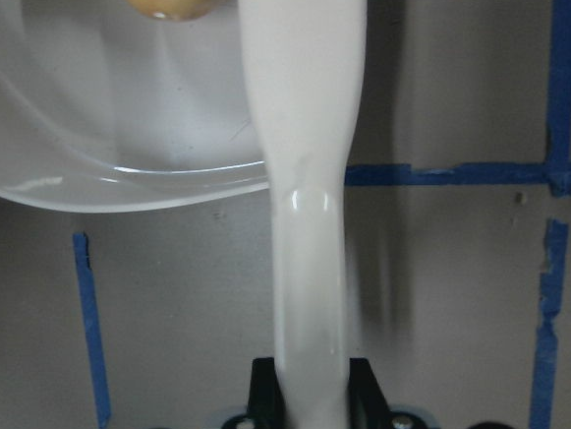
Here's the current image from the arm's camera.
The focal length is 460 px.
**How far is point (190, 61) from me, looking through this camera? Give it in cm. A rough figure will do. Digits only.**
22

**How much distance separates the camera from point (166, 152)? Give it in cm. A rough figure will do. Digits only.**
23

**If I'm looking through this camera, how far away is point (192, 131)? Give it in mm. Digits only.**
222

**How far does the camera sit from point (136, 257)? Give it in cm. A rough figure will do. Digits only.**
25

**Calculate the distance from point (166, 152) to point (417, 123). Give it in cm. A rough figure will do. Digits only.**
12

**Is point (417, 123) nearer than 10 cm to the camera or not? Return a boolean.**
false

